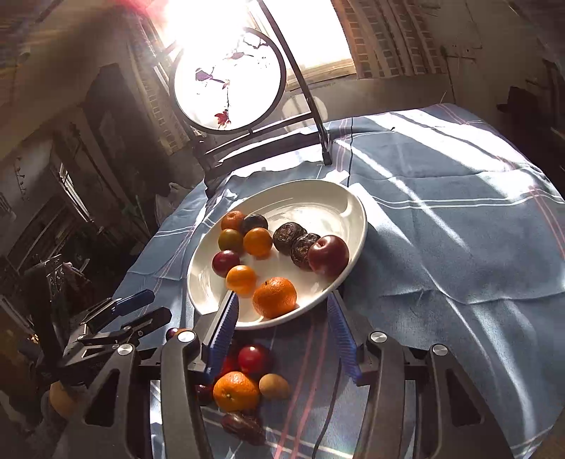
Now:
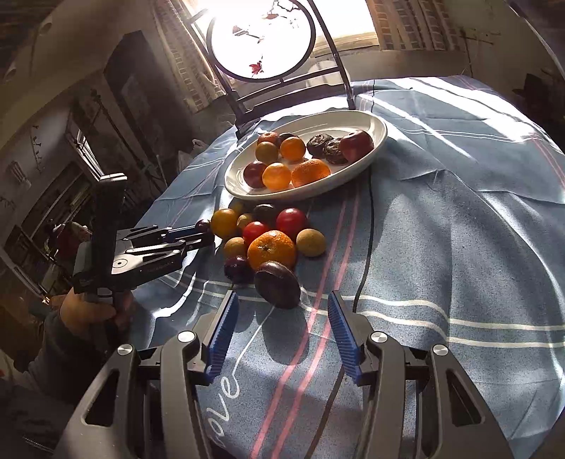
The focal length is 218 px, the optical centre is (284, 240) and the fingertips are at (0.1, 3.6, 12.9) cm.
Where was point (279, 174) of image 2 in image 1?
[243, 281]
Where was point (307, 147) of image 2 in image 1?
[274, 241]
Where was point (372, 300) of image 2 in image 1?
[329, 452]
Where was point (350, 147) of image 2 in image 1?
[321, 261]
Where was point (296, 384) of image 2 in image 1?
out of view
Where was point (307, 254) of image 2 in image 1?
[271, 397]
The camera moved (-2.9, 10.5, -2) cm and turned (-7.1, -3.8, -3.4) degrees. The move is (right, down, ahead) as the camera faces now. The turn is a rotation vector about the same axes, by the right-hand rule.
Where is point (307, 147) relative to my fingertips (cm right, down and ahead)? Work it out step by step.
Match in image 1: (274, 241)
Lens distortion: too large to triangulate
Depth ≈ 30.2 cm
Right of the camera ≈ 3.5 cm
Down from the camera ≈ -13.9 cm
From the fingertips = (right, down, depth) − fingertips = (3.5, -13.9, 30.2) − (0.1, 3.6, 12.9) = (3.4, -17.5, 17.3) cm
If I closed now, would that point be between the fingertips? no
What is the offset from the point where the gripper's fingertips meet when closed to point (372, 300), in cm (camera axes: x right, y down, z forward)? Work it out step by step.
Match in image 1: (329, 452)
Lens distortion: too large to triangulate
Depth ≈ 13.8 cm
Right of the camera ≈ 6.1 cm
Down from the camera ≈ 4.2 cm
From the fingertips = (right, down, depth) − fingertips = (6.1, 4.2, 13.8) − (0.1, 3.6, 12.9) = (6.0, 0.6, 0.9) cm
If I closed now, would that point be between the fingertips? no
